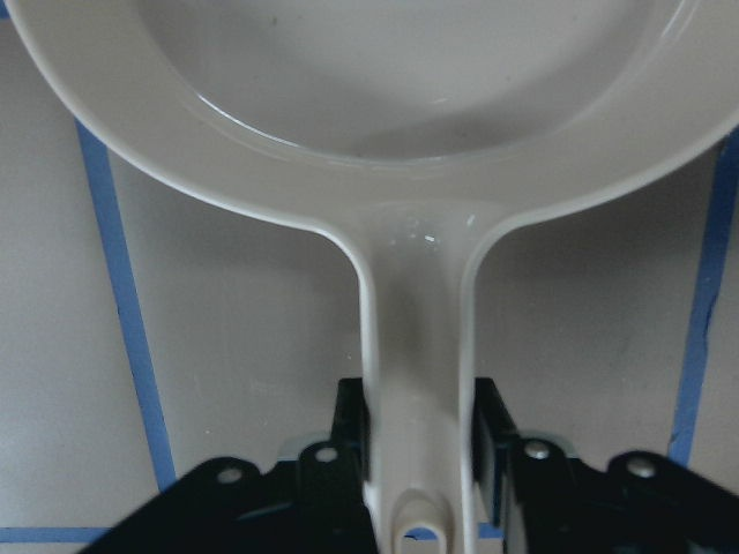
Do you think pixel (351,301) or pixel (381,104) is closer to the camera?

Pixel (381,104)

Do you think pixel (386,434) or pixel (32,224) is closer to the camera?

Pixel (386,434)

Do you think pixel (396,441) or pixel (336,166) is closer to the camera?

Pixel (396,441)

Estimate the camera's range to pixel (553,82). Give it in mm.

186 millimeters

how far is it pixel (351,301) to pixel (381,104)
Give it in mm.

78 millimeters

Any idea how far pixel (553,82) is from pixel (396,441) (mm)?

131 millimeters

